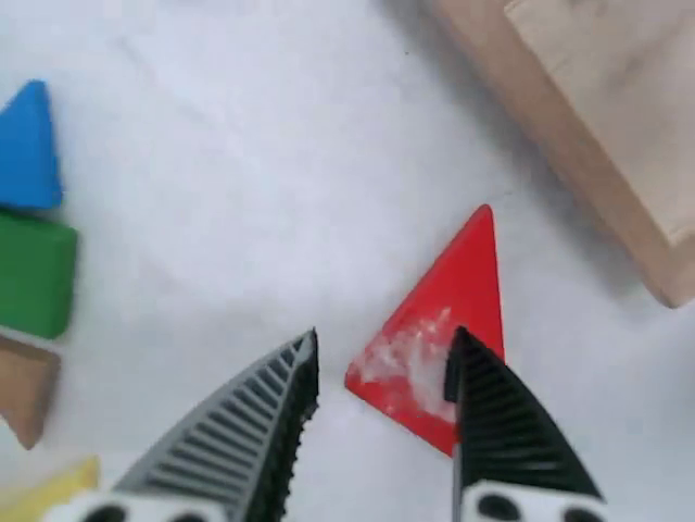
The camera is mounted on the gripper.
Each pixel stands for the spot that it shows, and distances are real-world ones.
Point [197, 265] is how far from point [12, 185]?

5.2 cm

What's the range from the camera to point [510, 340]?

15.6 cm

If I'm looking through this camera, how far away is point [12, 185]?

13.1 cm

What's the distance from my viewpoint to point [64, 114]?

13.1 cm

